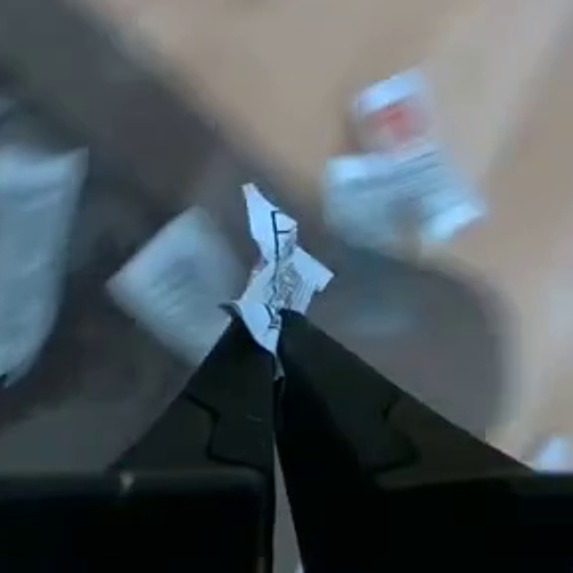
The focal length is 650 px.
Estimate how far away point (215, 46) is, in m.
0.210
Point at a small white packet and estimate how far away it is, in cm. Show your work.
Position in the image: (28, 182)
Opposite edges: (6, 384), (32, 151)
Span in pixels = sqrt((32 - 6)**2 + (384 - 151)**2) = 234 px
True span ~ 6.6 cm
Depth = focal length * true span / span in pixels = 650 * 6.6 / 234 = 18.3 cm
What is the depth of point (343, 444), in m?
0.066
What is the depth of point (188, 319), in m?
0.196
